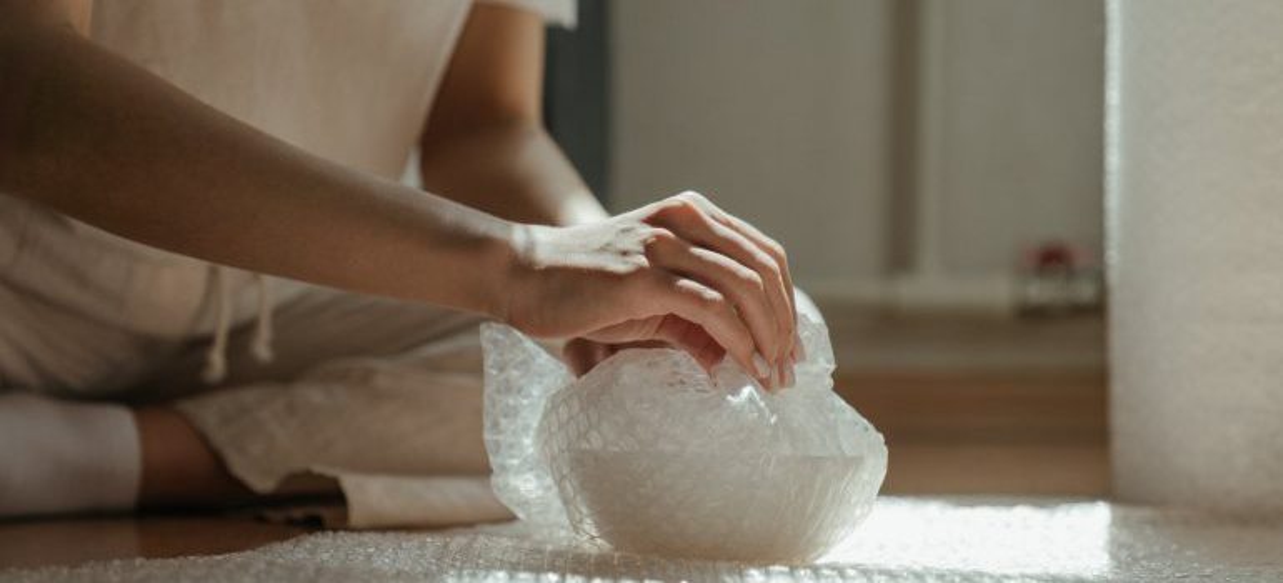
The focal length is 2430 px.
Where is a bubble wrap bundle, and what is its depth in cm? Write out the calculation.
Pixel: (678, 452)
Opposite edges: (485, 425), (882, 478)
Size in the image = sqrt((882 - 485)^2 + (478 - 425)^2) = 401 px
True size: about 21.6 cm
Distance = focal length * true size / size in the image = 2430 * 21.6 / 401 = 130.9 cm
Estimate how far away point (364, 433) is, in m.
1.699
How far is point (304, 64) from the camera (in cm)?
164.3
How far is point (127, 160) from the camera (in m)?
1.270
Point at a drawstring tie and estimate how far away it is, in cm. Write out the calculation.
Pixel: (225, 325)
Opposite edges: (220, 380), (255, 274)
Size in the image = sqrt((255 - 220)^2 + (380 - 274)^2) = 112 px
True size: about 7.6 cm
Distance = focal length * true size / size in the image = 2430 * 7.6 / 112 = 164.9 cm
